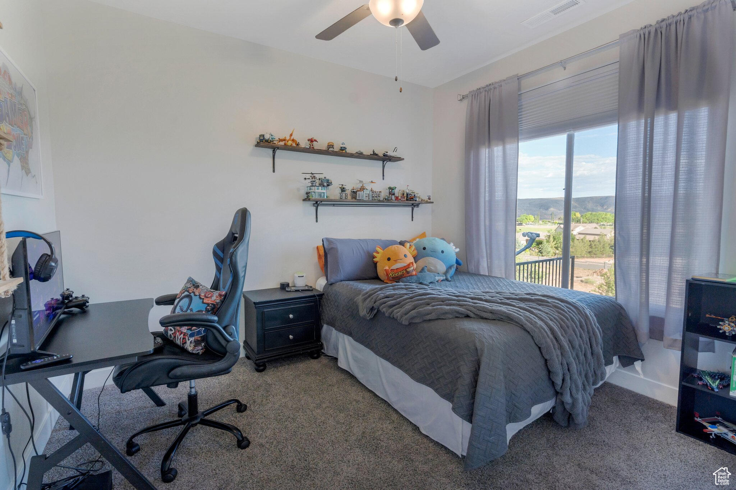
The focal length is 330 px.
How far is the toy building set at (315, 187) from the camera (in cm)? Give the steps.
Endpoints: (305, 180), (332, 180)
Physical size ≈ 25.0 cm
Size in pixels = 332 - 305 = 27 px
Distance from the camera = focal length × physical size / size in pixels = 330 × 25.0 / 27 = 305.6 cm
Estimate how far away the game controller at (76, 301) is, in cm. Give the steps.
Endpoints: (61, 299), (89, 299)
Physical size ≈ 16.7 cm
Size in pixels = 89 - 61 = 28 px
Distance from the camera = focal length × physical size / size in pixels = 330 × 16.7 / 28 = 196.8 cm
